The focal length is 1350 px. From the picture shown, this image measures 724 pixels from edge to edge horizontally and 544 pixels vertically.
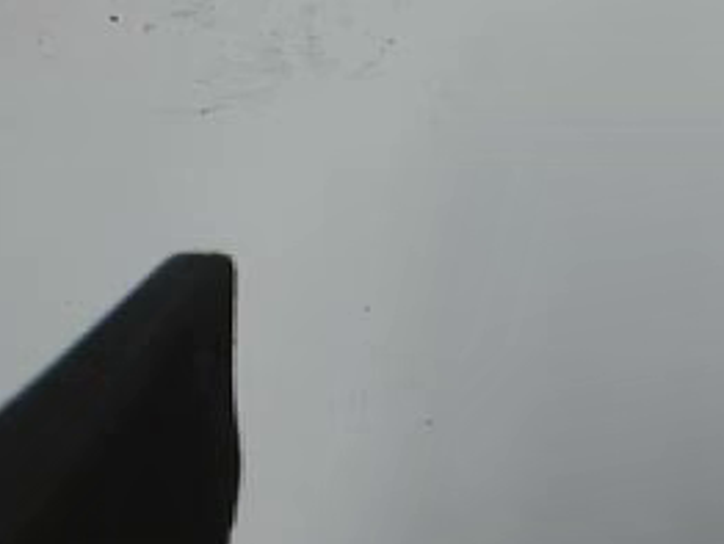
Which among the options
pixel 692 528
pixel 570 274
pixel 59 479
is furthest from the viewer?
pixel 570 274

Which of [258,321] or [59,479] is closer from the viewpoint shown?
[59,479]

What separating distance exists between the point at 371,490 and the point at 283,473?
21 millimetres

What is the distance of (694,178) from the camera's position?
14.11 inches

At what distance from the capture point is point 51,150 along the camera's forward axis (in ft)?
1.200

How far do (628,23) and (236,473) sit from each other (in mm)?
286

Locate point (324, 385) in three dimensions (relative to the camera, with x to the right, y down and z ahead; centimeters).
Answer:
(-0.8, 2.7, 33.9)

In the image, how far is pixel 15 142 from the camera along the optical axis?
1.205 feet

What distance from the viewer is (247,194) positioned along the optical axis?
35.9 cm

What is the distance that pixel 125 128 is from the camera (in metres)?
0.368

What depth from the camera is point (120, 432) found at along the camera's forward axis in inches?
3.69

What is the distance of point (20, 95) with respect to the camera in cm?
37.3

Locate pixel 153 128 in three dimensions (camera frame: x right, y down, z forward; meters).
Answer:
(-0.055, -0.038, 0.368)

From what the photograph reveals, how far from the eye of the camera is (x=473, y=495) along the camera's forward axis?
1.074ft

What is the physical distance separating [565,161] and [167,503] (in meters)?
0.270

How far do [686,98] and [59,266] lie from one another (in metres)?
0.170

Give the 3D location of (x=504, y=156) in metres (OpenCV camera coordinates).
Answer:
(0.038, -0.031, 0.363)

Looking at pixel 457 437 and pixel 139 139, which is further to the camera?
pixel 139 139

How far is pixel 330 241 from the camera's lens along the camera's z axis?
0.353 metres

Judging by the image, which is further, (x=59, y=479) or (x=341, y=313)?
(x=341, y=313)

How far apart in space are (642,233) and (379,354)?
0.075 meters

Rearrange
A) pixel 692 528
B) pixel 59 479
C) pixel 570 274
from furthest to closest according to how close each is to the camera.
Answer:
1. pixel 570 274
2. pixel 692 528
3. pixel 59 479

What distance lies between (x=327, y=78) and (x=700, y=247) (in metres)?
0.111
